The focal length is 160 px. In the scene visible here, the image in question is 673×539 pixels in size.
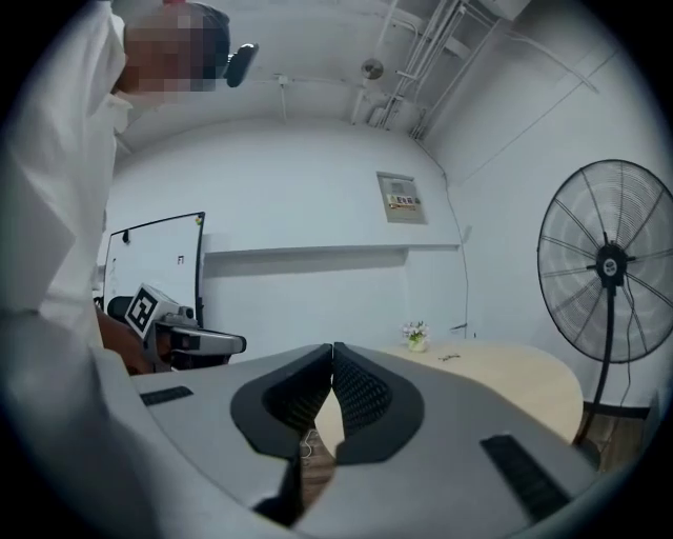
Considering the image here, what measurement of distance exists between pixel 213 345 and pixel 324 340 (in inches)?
42.82

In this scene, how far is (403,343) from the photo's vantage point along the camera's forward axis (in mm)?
970

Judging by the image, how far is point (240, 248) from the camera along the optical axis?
1026 mm

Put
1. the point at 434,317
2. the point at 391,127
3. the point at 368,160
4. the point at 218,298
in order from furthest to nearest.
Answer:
the point at 391,127 > the point at 368,160 > the point at 434,317 > the point at 218,298

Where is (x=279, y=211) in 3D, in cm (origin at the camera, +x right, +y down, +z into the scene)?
(-43.6, -42.1, 113.5)

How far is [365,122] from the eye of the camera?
5.043 feet

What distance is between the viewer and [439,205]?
1.42m

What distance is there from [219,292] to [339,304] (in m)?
0.95

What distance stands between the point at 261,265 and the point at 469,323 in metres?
2.00

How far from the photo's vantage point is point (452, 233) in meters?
1.38

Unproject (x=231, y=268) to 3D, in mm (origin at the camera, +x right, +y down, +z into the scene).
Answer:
(-816, 23, 1106)

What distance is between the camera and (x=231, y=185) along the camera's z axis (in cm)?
111.6

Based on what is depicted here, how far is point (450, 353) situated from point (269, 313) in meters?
1.19

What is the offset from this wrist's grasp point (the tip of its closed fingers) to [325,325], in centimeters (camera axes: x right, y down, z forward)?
(-7.6, 40.6, 106.1)

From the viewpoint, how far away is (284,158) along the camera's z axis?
1.25 meters

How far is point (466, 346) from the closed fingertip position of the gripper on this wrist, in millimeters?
1039

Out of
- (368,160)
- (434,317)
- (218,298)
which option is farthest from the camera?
(368,160)

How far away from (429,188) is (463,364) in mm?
1631

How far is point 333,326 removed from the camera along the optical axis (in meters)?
1.18

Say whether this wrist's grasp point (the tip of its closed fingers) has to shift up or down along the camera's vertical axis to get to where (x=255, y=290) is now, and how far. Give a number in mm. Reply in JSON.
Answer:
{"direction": "down", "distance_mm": 129}

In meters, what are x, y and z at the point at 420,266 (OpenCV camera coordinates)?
(0.738, 0.007, 1.296)

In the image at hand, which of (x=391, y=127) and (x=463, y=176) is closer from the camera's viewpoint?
(x=463, y=176)

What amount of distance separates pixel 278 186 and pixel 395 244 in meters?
1.08

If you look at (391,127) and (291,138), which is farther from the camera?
(391,127)

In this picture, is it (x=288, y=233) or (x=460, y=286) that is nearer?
(x=288, y=233)

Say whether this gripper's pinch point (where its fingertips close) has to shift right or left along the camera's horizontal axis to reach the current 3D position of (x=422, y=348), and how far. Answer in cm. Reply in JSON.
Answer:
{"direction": "right", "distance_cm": 49.7}

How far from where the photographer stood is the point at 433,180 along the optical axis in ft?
4.91
